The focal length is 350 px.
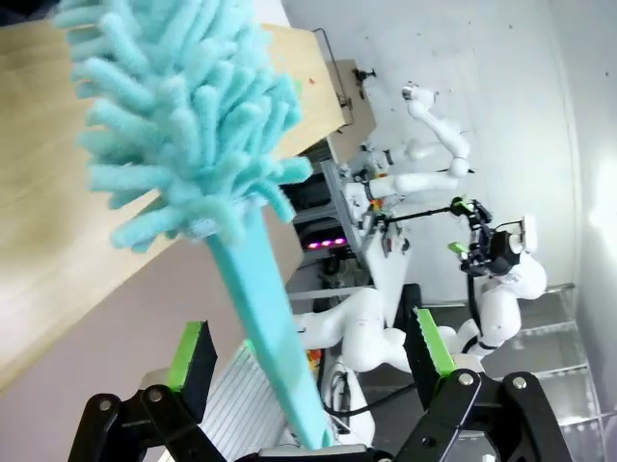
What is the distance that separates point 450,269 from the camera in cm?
359.7

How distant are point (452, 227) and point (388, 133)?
1147 mm

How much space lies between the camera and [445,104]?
2.886 m

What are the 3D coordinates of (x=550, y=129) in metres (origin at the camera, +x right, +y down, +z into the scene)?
(2.210, -0.998, 2.611)

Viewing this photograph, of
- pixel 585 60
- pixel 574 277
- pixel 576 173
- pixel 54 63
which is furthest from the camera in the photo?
pixel 574 277

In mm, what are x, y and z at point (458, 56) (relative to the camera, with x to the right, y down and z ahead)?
(1298, -1606, 2639)

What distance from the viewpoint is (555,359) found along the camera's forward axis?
271.5 cm

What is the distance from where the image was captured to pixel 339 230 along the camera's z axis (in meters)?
2.646

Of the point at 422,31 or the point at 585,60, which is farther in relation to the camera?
the point at 422,31

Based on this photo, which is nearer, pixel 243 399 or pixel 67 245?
pixel 67 245

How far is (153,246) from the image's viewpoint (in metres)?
0.236

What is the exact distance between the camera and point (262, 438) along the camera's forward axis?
1008 mm

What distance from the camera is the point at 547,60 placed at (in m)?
2.340

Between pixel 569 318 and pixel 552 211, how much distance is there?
1.223m

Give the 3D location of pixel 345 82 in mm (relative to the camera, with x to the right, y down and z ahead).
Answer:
(227, -1043, 2200)

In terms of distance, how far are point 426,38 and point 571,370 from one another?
3.387 m

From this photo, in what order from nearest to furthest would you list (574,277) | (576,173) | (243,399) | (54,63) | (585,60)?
1. (54,63)
2. (243,399)
3. (585,60)
4. (576,173)
5. (574,277)

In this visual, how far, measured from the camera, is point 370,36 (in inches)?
110.65

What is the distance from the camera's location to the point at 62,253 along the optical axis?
0.171 meters

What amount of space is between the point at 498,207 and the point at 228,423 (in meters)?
3.187

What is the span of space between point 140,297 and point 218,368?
9.94 inches

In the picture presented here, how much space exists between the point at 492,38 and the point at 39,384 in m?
3.479
